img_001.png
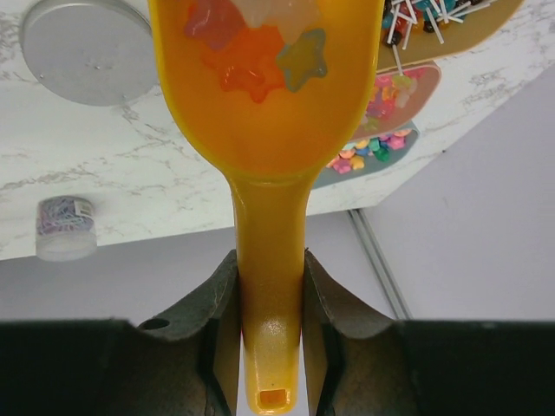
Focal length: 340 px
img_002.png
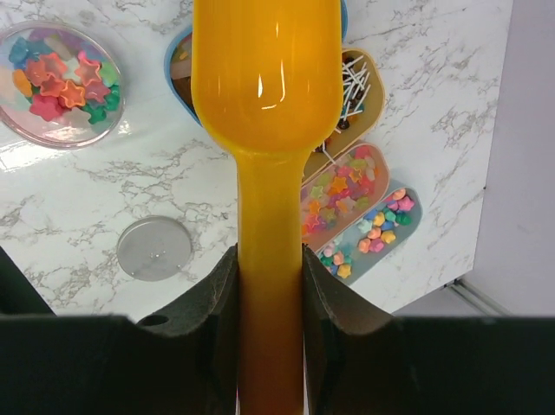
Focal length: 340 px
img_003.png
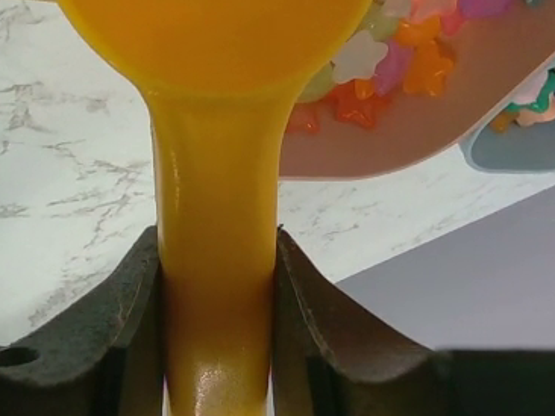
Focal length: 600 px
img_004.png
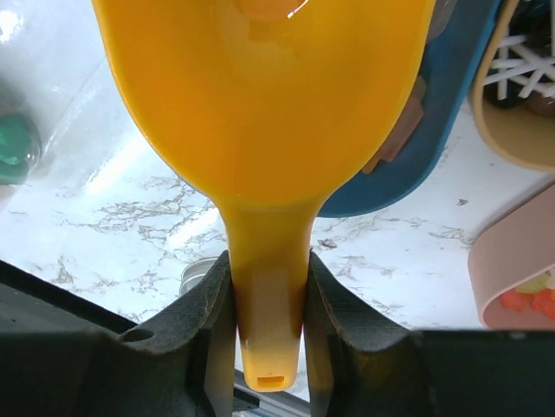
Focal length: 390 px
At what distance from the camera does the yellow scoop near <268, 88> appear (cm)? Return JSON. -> {"estimate_cm": 8.1}
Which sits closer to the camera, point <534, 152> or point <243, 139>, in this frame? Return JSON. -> {"estimate": "point <243, 139>"}
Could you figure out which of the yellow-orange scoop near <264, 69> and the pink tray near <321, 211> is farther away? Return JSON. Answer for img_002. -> {"estimate": "pink tray"}
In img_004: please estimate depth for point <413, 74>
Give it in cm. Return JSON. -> {"estimate_cm": 7.8}
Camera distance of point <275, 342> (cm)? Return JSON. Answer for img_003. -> {"estimate_cm": 10.3}
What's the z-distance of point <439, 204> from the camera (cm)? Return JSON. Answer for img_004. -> {"estimate_cm": 21.0}
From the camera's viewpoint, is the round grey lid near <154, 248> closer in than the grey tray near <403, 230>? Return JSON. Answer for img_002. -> {"estimate": true}
